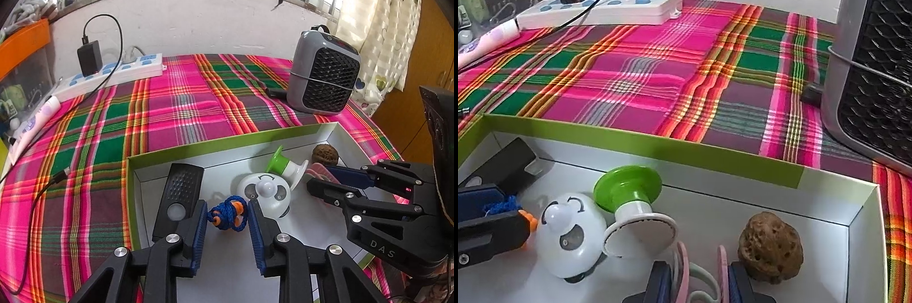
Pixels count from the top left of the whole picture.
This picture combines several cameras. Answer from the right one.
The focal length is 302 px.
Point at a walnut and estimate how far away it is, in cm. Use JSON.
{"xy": [768, 254], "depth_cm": 11.4}
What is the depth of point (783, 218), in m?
0.149
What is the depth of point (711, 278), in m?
0.122
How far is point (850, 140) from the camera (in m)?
0.166
